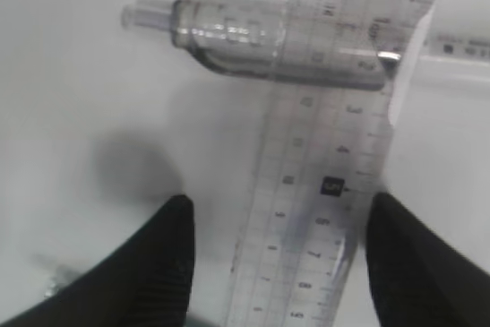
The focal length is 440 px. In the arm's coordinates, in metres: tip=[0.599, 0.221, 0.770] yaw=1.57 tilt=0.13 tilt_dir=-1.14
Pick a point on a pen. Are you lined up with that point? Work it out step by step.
Pen: pixel (254, 46)
Spot straight below the gripper: (281, 227)
Error right in the image: about -0.006 m
Error up in the image: about 0.052 m
Image right, in the arm's axes = (cos(yaw), sin(yaw)) = (cos(1.57), sin(1.57)) = (0.001, 1.000)
Image up, in the arm's axes = (-sin(yaw), cos(yaw)) = (-1.000, 0.001)
Move = error right * image right + error up * image up = -0.006 * (0.001, 1.000) + 0.052 * (-1.000, 0.001) = (-0.052, -0.006) m
New position = tip + move = (0.599, 0.221) + (-0.052, -0.006) = (0.547, 0.215) m
Length of the move = sqrt((-0.052)^2 + (-0.006)^2) = 0.052 m
Lined up (within 0.02 m)? 0.052 >= 0.02, so no
